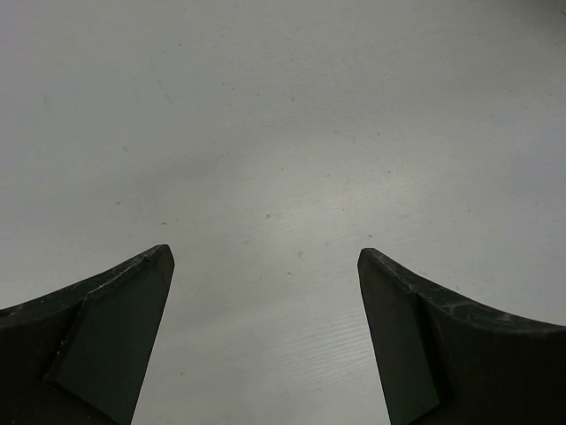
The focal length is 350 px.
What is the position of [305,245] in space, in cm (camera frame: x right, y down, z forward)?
(2.6, 2.7, 31.4)

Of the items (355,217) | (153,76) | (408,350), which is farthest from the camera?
(153,76)

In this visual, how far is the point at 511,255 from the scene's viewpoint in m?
0.314

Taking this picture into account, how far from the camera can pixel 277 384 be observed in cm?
29.3

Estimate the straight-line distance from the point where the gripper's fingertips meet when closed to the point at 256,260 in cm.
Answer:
16.4

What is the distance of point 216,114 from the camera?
1.097 ft

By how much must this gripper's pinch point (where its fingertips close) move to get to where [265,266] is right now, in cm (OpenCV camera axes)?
(-0.4, 2.9, 16.1)

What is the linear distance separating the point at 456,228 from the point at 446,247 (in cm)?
2.1

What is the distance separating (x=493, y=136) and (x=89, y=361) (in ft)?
1.228

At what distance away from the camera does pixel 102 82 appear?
13.36 inches

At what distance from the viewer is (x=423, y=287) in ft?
0.315

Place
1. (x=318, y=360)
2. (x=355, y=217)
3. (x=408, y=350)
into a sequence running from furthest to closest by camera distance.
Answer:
(x=355, y=217) > (x=318, y=360) > (x=408, y=350)

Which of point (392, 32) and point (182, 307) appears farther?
point (392, 32)

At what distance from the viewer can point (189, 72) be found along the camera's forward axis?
0.342 metres

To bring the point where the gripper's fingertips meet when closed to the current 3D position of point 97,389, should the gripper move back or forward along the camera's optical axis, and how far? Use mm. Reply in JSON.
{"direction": "back", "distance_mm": 59}

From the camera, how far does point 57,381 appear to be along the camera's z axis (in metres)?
0.074

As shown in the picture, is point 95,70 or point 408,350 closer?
point 408,350

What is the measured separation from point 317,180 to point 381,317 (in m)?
0.219

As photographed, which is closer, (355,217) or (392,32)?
(355,217)

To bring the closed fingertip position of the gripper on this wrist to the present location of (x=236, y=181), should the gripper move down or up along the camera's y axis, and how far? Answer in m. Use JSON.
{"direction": "up", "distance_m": 0.048}

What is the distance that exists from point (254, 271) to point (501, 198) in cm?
24.1

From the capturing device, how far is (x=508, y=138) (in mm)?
333

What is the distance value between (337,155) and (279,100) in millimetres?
78

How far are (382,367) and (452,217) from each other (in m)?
0.245

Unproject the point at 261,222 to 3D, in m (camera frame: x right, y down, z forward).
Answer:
(-0.014, 0.006, 0.317)

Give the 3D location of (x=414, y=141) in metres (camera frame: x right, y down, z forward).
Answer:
(0.132, -0.072, 0.332)

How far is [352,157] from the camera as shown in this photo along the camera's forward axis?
0.328m
